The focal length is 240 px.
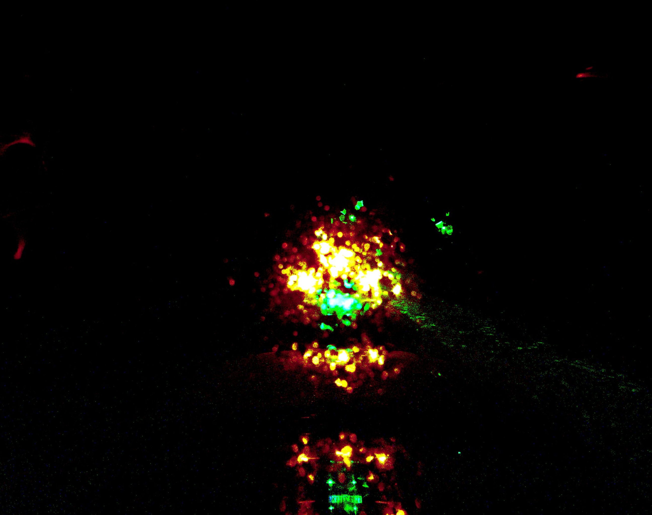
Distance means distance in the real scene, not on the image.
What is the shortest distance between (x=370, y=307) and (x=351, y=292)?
1.63ft

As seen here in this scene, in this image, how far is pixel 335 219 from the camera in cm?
5007

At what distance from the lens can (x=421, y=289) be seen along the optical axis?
9891 mm

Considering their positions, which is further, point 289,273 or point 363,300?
point 289,273

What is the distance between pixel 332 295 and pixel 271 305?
359 cm

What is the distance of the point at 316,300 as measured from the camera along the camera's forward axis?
494 cm

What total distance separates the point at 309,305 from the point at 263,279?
47.1 ft

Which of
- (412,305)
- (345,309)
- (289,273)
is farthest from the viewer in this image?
(289,273)

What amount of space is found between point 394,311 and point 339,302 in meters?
2.45

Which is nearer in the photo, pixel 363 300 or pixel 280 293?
pixel 363 300

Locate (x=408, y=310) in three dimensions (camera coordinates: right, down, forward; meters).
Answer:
(2.04, 1.40, 6.39)

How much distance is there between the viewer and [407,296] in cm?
816

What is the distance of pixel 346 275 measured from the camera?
5015 mm

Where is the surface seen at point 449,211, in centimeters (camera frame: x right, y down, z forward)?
(786, -292, 1613)

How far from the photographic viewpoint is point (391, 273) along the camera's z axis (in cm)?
1578

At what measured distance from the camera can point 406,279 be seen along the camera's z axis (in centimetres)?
1219

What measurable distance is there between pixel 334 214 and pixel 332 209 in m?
3.28

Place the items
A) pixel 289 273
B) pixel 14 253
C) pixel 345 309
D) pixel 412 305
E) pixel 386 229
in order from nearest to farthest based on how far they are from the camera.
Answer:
pixel 345 309 < pixel 412 305 < pixel 14 253 < pixel 386 229 < pixel 289 273

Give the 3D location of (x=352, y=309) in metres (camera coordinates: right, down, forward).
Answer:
(0.44, 1.06, 4.91)

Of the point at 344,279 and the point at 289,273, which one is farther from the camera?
the point at 289,273

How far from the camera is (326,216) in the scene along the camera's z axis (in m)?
50.5

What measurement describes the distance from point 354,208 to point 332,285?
47.5m

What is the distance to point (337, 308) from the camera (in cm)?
494
